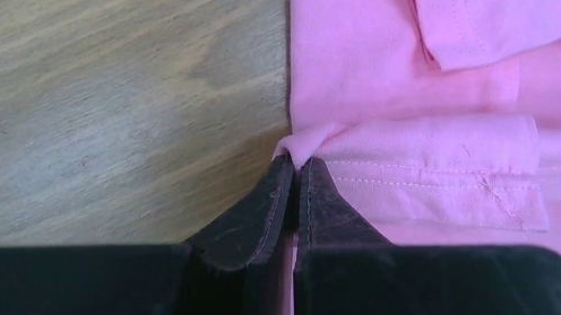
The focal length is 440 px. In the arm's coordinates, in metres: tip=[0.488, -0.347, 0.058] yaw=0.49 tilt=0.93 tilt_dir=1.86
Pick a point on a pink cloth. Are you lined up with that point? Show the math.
Pink cloth: at (484, 62)
Spot straight below the gripper: (283, 158)
Error right in the picture ≈ 0.082 m
Error up in the picture ≈ 0.038 m
Picture right, in the arm's axes = (cos(yaw), sin(yaw)) = (cos(0.49), sin(0.49)) = (0.882, 0.471)
Picture up, in the arm's axes = (-sin(yaw), cos(yaw)) = (-0.471, 0.882)
Move = error right × picture right + error up × picture up = 0.082 × (0.882, 0.471) + 0.038 × (-0.471, 0.882) = (0.054, 0.072) m
Goal = tip + move = (0.488, -0.347) + (0.054, 0.072) = (0.542, -0.275) m
Length of the move = √(0.054² + 0.072²) = 0.090 m
Lined up (within 0.02 m)? 0.090 ≥ 0.02, so no
